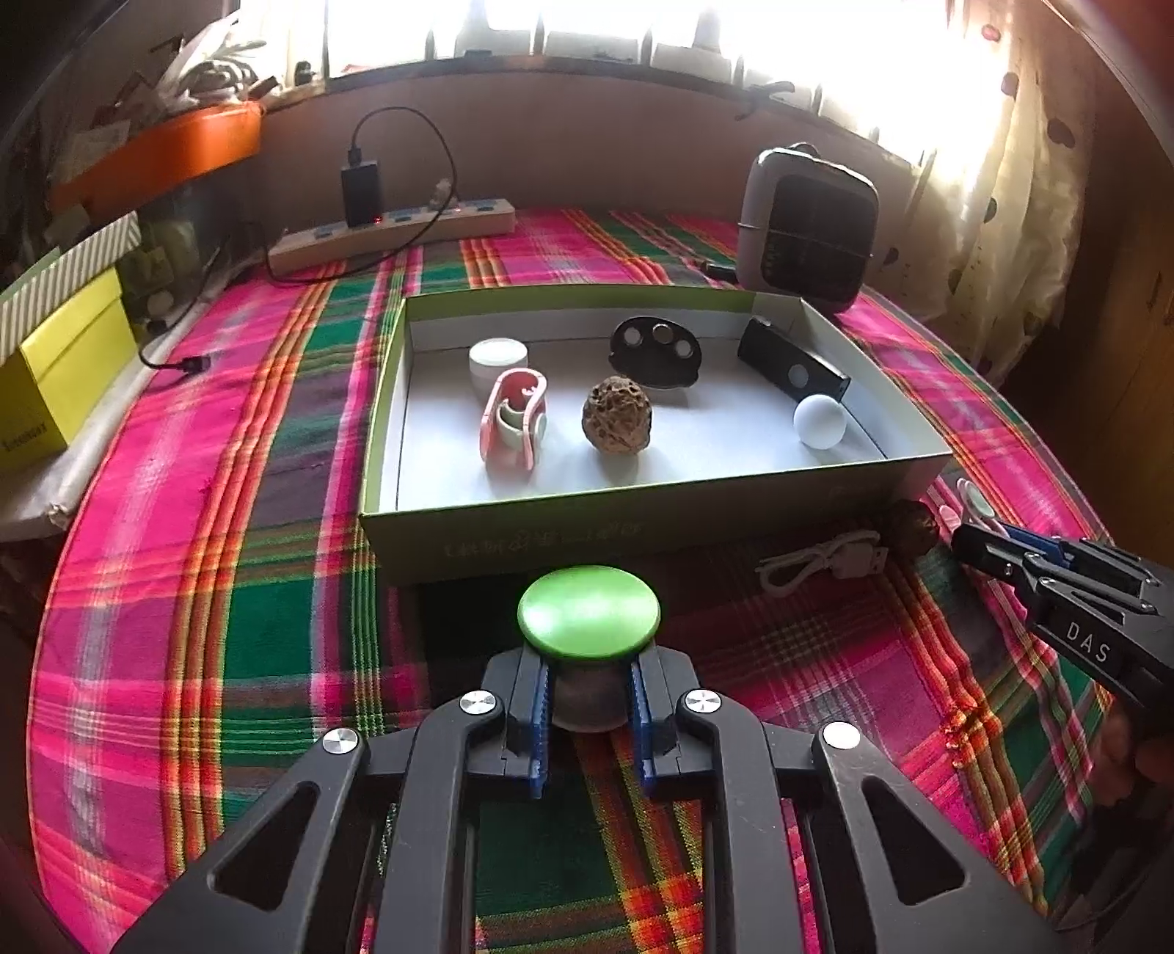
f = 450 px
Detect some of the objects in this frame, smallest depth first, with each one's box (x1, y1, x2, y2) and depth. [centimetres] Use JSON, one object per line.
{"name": "brown walnut", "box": [879, 500, 940, 560], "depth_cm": 14.9}
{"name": "brown walnut", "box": [582, 376, 652, 454], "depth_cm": 16.6}
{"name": "pink plastic clip", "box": [479, 368, 547, 471], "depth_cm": 17.7}
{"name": "white ball", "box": [793, 394, 847, 450], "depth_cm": 19.0}
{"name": "white round container", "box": [469, 338, 528, 407], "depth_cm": 19.2}
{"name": "black oval object", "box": [609, 316, 702, 389], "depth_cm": 21.4}
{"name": "power strip", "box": [269, 199, 516, 276], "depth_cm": 32.7}

